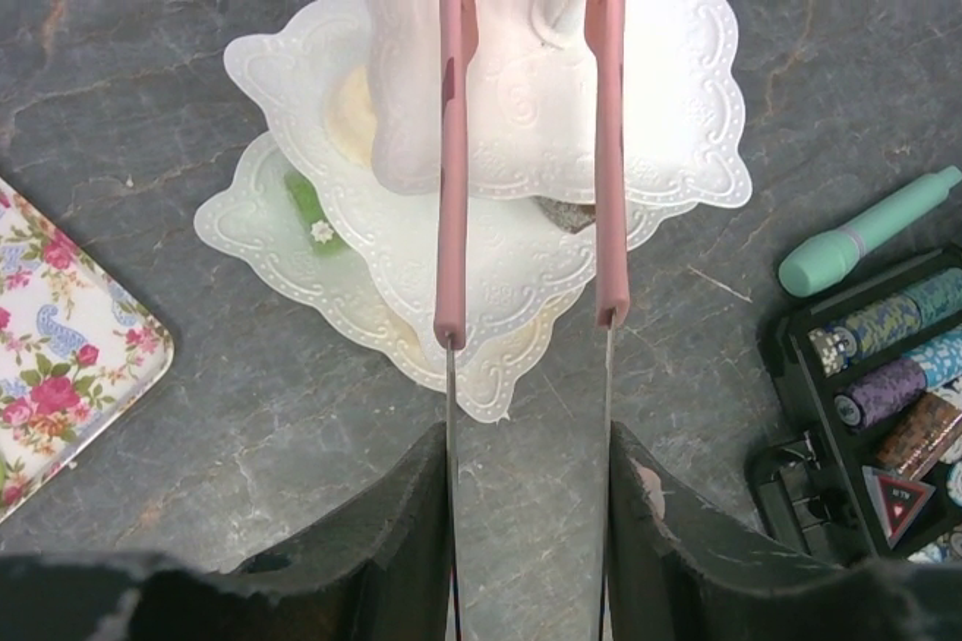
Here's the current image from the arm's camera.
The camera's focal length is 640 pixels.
Query: If you stood in front of the camera looking at it, would the floral tray at (37, 347) be on your left?
Result: No
Query: If the image were rotated 180 degrees, which side would the floral tray at (37, 347) be on, right or left?
Result: Right
